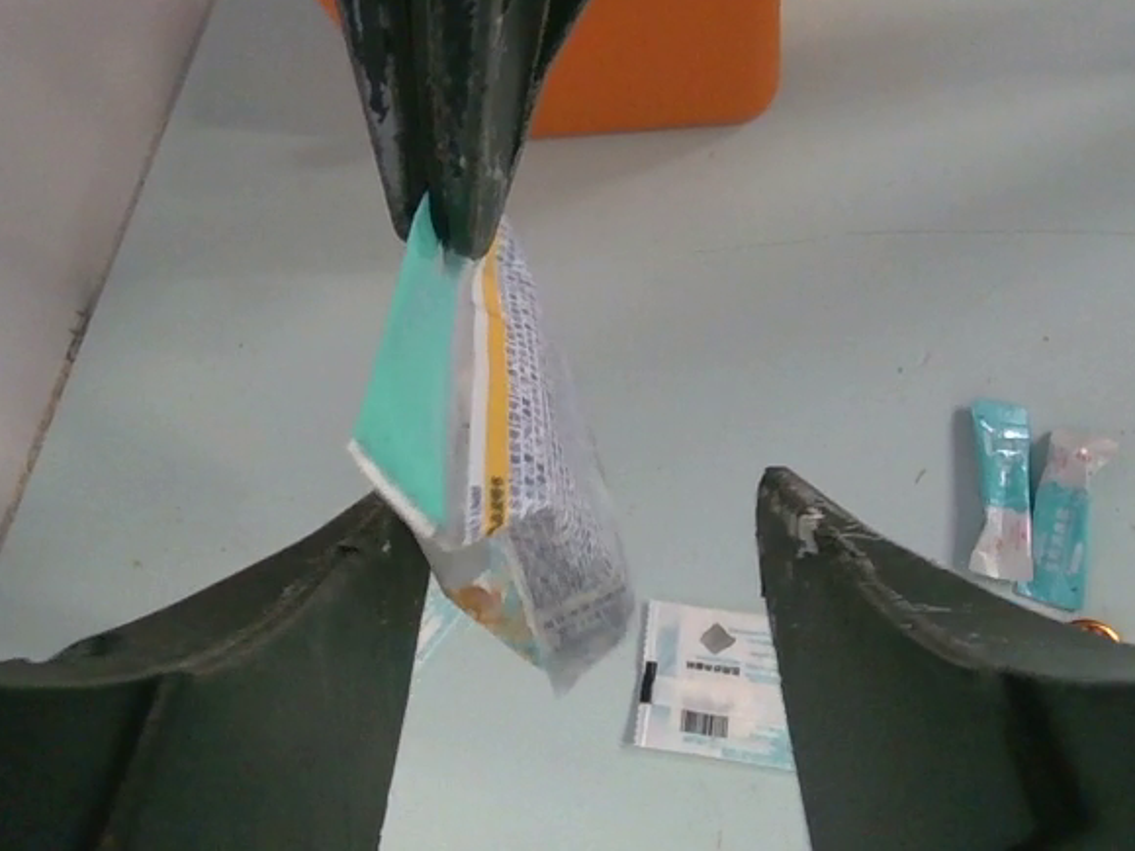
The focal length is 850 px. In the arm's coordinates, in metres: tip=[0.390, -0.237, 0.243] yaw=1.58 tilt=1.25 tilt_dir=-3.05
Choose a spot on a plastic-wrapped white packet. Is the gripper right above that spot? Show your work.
Plastic-wrapped white packet: at (707, 699)
Spot straight below the gripper: (591, 490)
Error right in the image ≈ -0.008 m, ignoring height (the point only appears right of the landing spot because of the viewpoint)
Error up in the image ≈ -0.032 m
Image right, in the arm's axes = (cos(yaw), sin(yaw)) = (cos(1.58), sin(1.58)) = (-0.009, 1.000)
Image up, in the arm's axes = (-sin(yaw), cos(yaw)) = (-1.000, -0.009)
Move = error right × image right + error up × image up = -0.008 × (-0.009, 1.000) + (-0.032) × (-1.000, -0.009) = (0.032, -0.008) m
Target = tip + move = (0.390, -0.237) + (0.032, -0.008) = (0.422, -0.245) m
Distance to move = √(0.032² + (-0.008)²) = 0.033 m
Lined up (within 0.02 m)? 0.033 ≥ 0.02, so no
